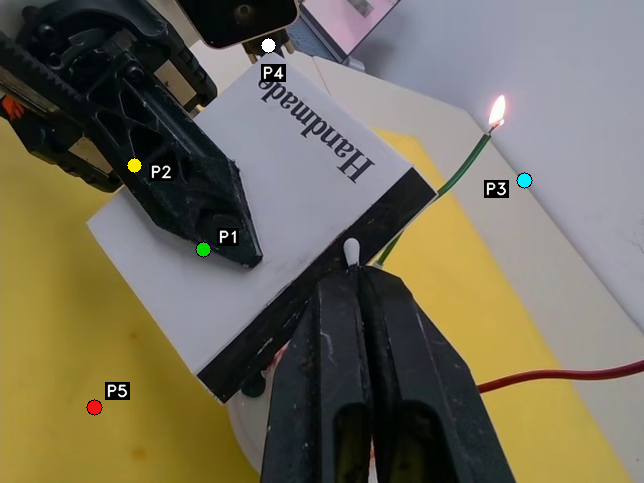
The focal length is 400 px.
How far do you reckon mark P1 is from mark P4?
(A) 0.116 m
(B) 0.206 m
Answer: (A) 0.116 m
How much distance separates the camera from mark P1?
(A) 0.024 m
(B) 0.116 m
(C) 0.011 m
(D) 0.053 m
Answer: (B) 0.116 m
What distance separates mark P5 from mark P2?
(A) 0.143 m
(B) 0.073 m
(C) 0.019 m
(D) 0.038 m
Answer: (A) 0.143 m
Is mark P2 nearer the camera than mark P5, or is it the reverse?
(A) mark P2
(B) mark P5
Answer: (A) mark P2
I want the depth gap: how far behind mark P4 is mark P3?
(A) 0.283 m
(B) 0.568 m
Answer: (B) 0.568 m
